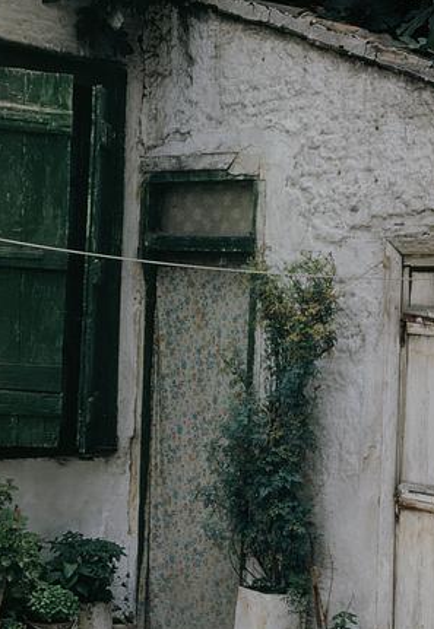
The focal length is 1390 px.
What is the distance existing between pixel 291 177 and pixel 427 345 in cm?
120

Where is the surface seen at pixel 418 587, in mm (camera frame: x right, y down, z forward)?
(952, 1290, 6563)

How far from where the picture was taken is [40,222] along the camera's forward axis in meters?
7.28

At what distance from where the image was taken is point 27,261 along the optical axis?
7.22m

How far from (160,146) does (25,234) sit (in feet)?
3.35

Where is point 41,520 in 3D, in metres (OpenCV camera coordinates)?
(-0.94, 1.11, 7.51)

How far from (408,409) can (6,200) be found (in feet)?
7.56

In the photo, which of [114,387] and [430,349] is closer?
[430,349]

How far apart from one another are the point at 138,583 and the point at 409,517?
1.89m

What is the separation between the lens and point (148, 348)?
786 cm

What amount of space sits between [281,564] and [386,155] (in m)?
2.06

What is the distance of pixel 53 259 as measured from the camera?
733 centimetres

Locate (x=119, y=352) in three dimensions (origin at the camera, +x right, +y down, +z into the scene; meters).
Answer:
(-0.55, 0.21, 7.86)

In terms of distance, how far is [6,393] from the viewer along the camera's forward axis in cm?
712

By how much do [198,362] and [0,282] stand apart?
1.20 meters

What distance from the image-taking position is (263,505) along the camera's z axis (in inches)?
266

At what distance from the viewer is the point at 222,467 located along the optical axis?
696cm

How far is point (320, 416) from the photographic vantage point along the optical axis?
6.97 meters

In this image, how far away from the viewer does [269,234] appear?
7230 millimetres
